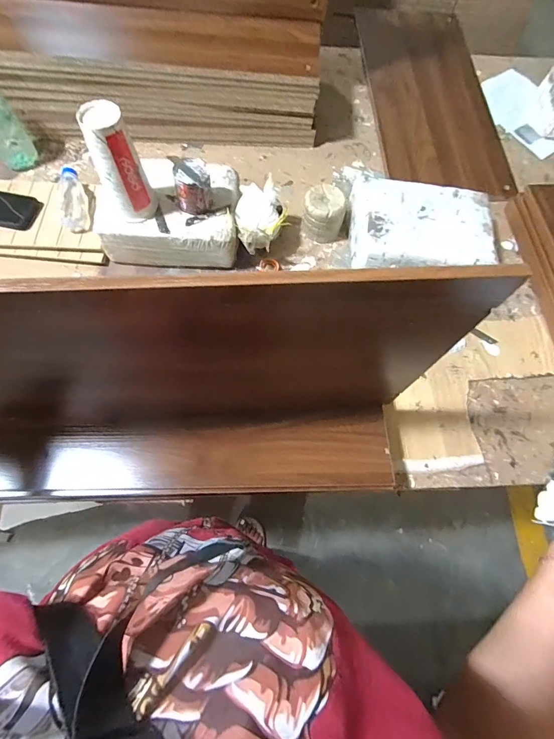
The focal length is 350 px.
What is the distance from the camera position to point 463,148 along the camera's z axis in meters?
0.93

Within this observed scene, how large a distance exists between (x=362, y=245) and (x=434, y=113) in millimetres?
600

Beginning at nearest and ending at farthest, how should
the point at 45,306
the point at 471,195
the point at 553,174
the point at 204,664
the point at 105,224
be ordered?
the point at 204,664 → the point at 45,306 → the point at 105,224 → the point at 471,195 → the point at 553,174

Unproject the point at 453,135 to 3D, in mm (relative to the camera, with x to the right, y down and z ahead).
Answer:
(486, -645, 952)

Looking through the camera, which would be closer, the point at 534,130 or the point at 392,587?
the point at 534,130

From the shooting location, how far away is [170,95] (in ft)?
2.56

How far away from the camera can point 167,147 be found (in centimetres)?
87.1

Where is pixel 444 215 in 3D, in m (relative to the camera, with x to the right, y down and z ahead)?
(0.343, -0.315, 0.708)

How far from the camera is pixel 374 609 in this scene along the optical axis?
1.17 meters

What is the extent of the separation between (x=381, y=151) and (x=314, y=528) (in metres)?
1.30

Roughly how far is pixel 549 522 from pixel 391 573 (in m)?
0.98

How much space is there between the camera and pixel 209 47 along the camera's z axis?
31.46 inches

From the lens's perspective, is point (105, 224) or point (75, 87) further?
point (75, 87)

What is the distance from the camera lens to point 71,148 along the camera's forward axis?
845 millimetres

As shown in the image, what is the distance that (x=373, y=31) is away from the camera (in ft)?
3.39

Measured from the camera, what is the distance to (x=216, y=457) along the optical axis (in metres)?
0.51

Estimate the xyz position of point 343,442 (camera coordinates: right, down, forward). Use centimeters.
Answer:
(10.4, 11.2, 53.6)

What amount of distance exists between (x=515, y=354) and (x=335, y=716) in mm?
726

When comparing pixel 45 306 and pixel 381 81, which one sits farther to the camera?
pixel 381 81

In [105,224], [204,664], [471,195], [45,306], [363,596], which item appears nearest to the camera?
[204,664]

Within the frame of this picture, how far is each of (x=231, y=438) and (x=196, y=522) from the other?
152mm

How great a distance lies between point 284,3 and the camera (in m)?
0.77

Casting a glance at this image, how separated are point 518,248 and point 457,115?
450mm
